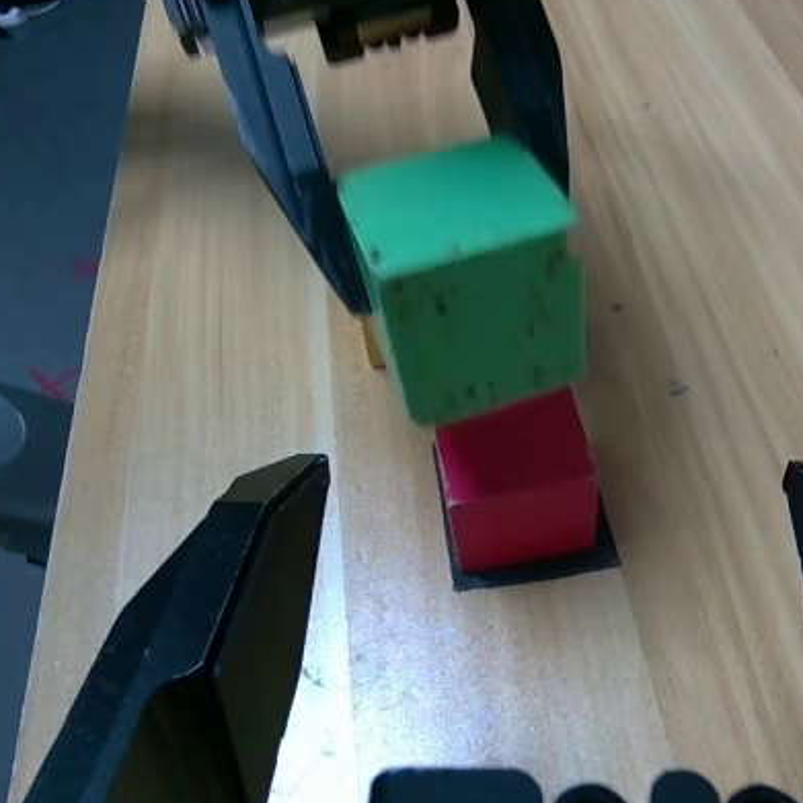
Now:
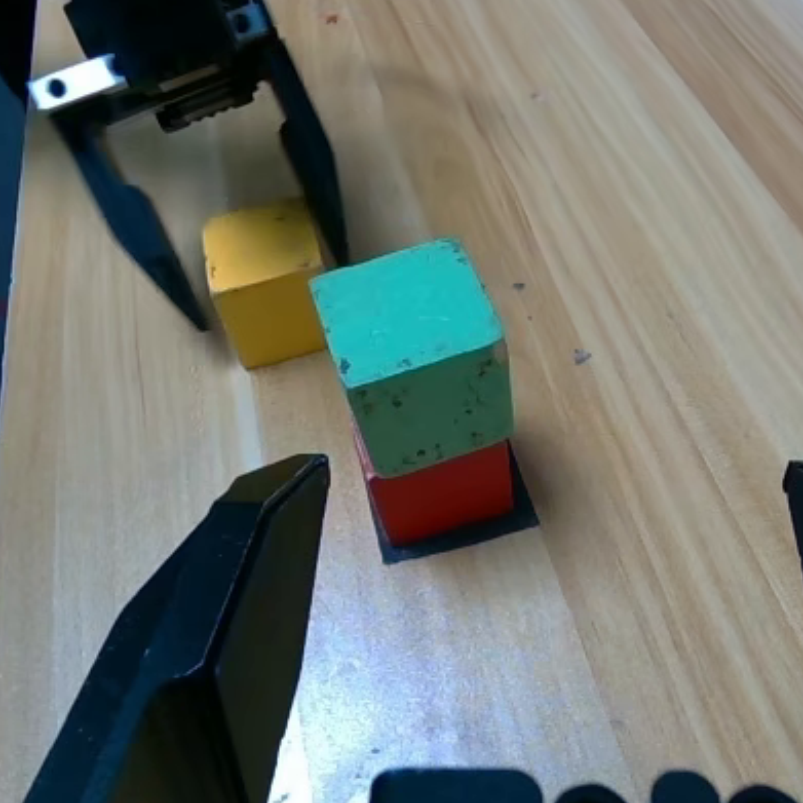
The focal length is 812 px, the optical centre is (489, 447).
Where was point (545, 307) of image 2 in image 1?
[642, 331]
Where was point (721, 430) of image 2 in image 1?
out of view
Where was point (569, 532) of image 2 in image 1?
[652, 577]
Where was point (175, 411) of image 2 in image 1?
[253, 405]
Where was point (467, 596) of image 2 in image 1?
[538, 634]
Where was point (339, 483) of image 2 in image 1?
[413, 501]
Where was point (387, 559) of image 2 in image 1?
[458, 586]
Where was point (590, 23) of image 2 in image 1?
[710, 32]
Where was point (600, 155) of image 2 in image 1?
[711, 173]
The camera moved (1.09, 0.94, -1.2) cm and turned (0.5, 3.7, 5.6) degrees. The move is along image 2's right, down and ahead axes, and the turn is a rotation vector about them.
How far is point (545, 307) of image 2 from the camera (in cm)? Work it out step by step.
Match in image 1: (642, 331)
Lens distortion: small
Without the rotation = (642, 331) rotated by (-0.5, -3.7, -5.6) degrees = (577, 328)
Shift in x = 577 − 545 = 32 px
Pixels from centre = 577 − 489 = 88 px
Depth = (focal length × move right − pixels from centre × move ahead) ÷ shift = (812 × 1.09 − 88 × (-1.2)) ÷ 32 = (885.08 − (-105.6)) ÷ 32 = 990.68 ÷ 32 = 31.0 cm
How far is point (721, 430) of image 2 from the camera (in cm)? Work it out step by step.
Match in image 1: out of view, so can't triangulate
Depth ≈ 26.4 cm
